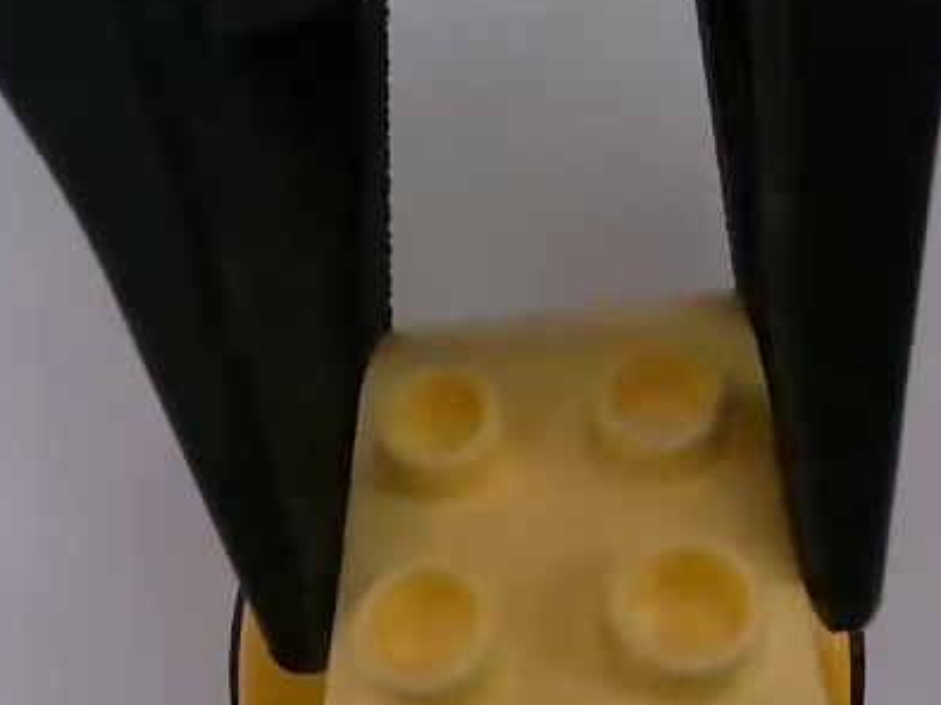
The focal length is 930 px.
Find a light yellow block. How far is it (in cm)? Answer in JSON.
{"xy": [580, 625], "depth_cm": 6.4}
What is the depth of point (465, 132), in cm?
17.5
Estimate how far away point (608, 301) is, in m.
0.15
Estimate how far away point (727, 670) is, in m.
0.06
